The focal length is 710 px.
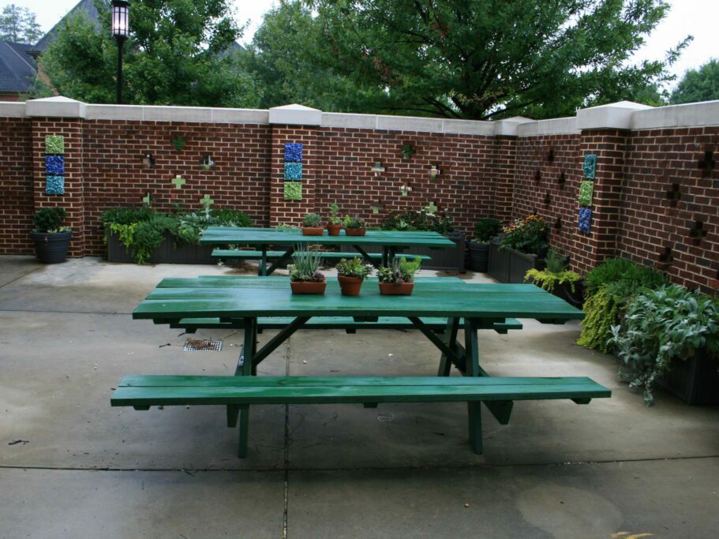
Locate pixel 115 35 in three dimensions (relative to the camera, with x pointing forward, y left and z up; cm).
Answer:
(1232, 420, 404)

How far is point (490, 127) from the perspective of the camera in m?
11.2

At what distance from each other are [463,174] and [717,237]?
566 centimetres

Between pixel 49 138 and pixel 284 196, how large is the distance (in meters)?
3.43

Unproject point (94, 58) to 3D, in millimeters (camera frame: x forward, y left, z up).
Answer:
(17891, 6627, 5267)

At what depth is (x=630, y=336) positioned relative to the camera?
5523mm

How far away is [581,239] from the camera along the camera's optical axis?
7938mm

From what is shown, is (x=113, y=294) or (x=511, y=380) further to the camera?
(x=113, y=294)

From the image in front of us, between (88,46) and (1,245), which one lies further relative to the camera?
(88,46)

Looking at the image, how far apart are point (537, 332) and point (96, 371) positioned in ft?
13.8

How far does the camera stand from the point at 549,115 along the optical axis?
1410 cm

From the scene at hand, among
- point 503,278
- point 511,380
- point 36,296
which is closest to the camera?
point 511,380

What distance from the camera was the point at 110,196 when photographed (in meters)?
10.8

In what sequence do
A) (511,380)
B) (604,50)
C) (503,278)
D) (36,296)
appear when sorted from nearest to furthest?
(511,380)
(36,296)
(503,278)
(604,50)

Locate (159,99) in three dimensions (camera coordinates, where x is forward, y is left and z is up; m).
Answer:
(17.39, 4.85, 4.15)

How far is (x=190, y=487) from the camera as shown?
3.75 metres

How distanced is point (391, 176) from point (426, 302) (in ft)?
22.1

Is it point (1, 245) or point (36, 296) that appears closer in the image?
point (36, 296)

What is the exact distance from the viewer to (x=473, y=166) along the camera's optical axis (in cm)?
1123

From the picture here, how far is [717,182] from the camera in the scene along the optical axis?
5871 millimetres

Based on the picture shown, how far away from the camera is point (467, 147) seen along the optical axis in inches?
440

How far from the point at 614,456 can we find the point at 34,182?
353 inches

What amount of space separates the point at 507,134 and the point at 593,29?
3717 mm
